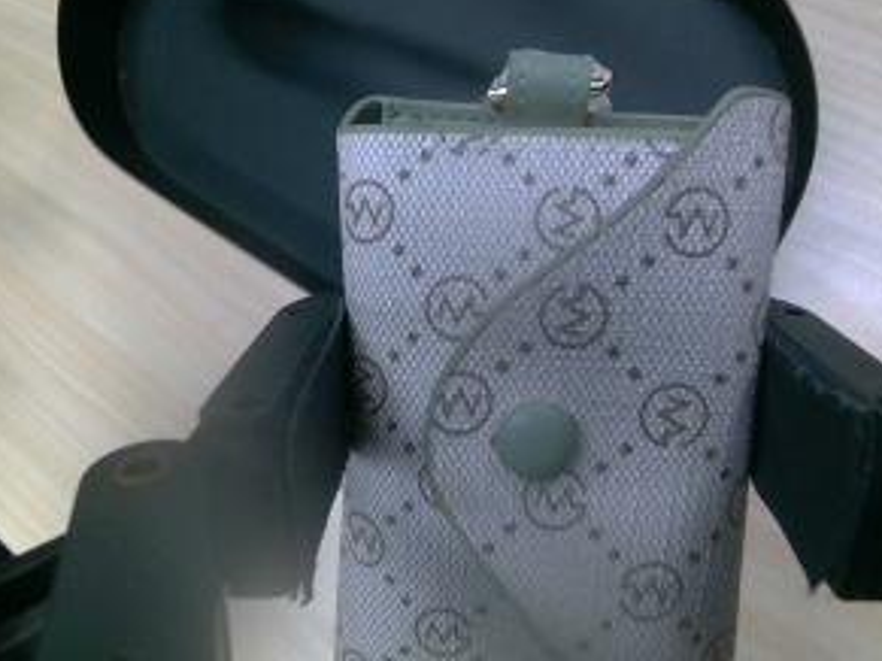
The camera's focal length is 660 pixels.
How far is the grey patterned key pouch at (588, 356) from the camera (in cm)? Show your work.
Real size ≈ 5.0 cm
Opposite edges: (353, 356), (756, 356)
Apparent size = 756 − 353 = 403 px
Depth = focal length × real size / apparent size = 660 × 5.0 / 403 = 8.2 cm
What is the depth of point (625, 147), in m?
0.074
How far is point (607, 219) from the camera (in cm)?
7.4
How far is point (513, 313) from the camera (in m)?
0.077
